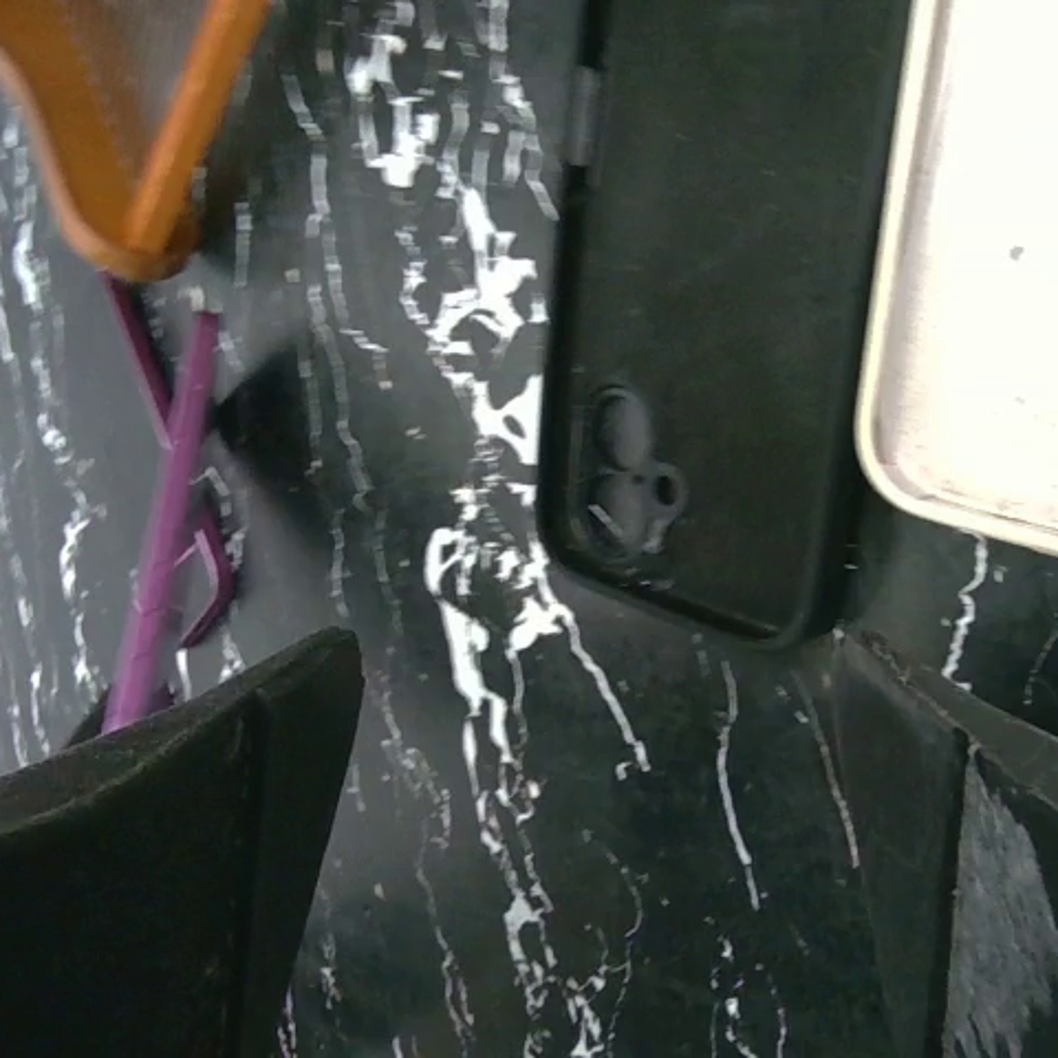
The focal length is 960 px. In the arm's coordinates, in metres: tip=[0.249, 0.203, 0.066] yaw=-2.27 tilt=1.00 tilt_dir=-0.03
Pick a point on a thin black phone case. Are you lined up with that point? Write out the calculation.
Thin black phone case: pixel (735, 93)
Where the gripper would land if lowered vertically: (790, 597)
Offset right in the picture ≈ -0.014 m
Offset up in the picture ≈ 0.097 m
Picture right, in the arm's axes = (cos(yaw), sin(yaw)) = (cos(-2.27), sin(-2.27)) = (-0.644, -0.765)
Picture up, in the arm's axes = (-sin(yaw), cos(yaw)) = (0.765, -0.644)
Move = offset right * picture right + offset up * picture up = -0.014 * (-0.644, -0.765) + 0.097 * (0.765, -0.644) = (0.083, -0.052) m
Target = tip + move = (0.249, 0.203) + (0.083, -0.052) = (0.332, 0.151) m
Length of the move = sqrt(0.083^2 + (-0.052)^2) = 0.098 m
Lined up (within 0.02 m)? 0.098 >= 0.02, so no
